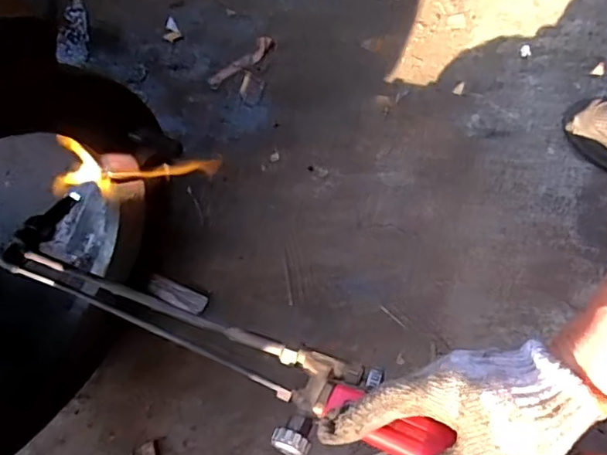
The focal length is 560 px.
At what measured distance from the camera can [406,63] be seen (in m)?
0.730

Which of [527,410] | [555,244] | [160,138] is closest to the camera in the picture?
[527,410]

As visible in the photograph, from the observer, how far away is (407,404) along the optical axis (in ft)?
1.146

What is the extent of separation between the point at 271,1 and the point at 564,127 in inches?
16.98

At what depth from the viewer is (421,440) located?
0.372 m

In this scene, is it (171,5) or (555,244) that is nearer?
(555,244)

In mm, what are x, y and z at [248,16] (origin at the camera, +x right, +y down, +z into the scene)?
(-73, -290, 784)

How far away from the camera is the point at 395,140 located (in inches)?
27.85

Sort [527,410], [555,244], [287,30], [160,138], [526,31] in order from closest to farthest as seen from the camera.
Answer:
[527,410] < [160,138] < [555,244] < [526,31] < [287,30]

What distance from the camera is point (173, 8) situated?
0.798 m

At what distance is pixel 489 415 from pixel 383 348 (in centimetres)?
32.4

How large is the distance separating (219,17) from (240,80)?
0.352 feet

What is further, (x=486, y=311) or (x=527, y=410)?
(x=486, y=311)

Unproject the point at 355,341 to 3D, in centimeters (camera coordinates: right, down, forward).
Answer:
(6.2, 13.4, 65.4)

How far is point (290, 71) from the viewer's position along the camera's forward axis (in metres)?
0.748

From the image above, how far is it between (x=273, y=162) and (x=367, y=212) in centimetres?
13.6

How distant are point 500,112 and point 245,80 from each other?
33.5 cm

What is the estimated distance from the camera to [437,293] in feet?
2.117

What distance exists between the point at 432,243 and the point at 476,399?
0.348 meters

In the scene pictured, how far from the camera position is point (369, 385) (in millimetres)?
401

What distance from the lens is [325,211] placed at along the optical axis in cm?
69.8

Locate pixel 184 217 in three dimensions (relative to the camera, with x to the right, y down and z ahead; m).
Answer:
(-0.143, -0.013, 0.714)
